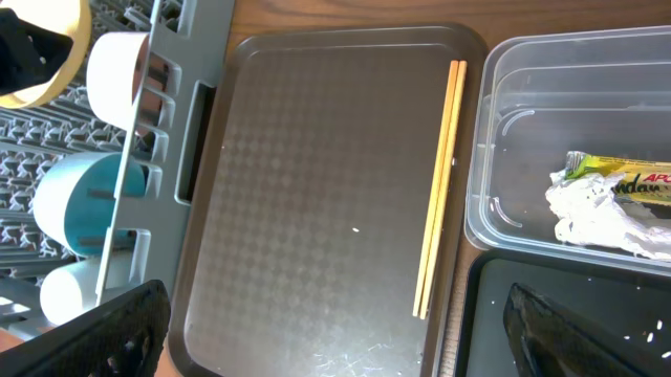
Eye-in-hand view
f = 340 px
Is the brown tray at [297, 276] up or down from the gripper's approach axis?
down
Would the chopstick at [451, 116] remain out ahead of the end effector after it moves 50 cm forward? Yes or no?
no
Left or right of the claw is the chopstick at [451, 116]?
right
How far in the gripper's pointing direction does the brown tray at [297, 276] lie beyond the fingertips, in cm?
20.9 cm
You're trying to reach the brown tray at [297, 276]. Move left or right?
left
